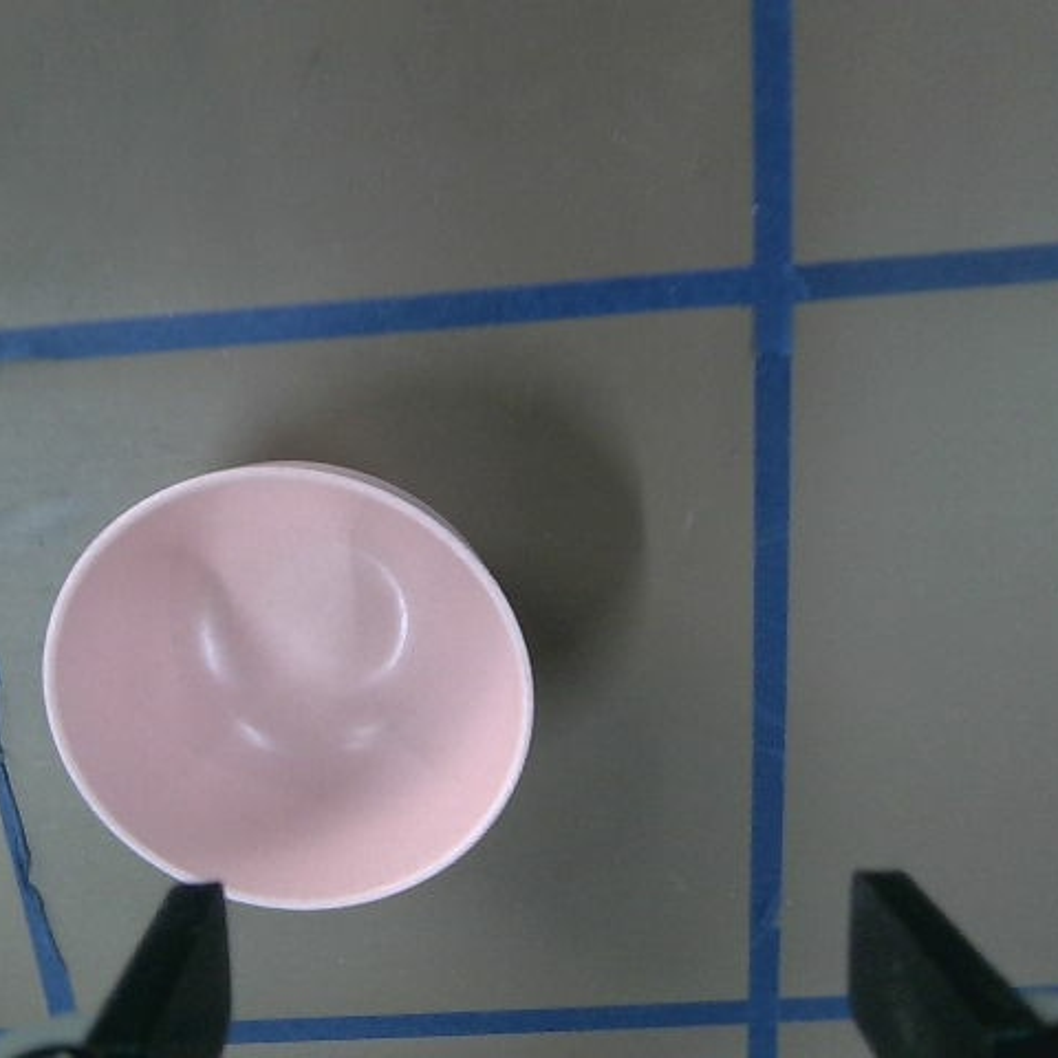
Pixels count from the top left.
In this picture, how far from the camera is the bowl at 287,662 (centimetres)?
about 30.3 cm

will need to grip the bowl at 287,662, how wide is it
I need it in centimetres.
about 11.8 cm

